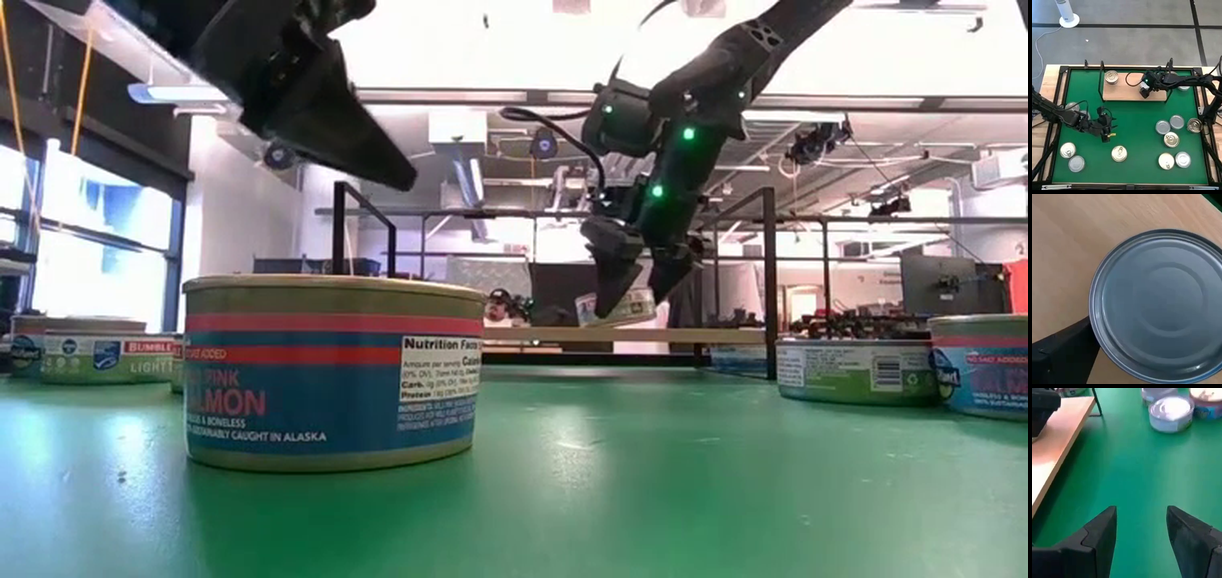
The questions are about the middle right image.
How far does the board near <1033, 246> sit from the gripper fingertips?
Looks like 116 millimeters.
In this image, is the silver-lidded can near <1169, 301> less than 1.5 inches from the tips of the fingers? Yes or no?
Yes
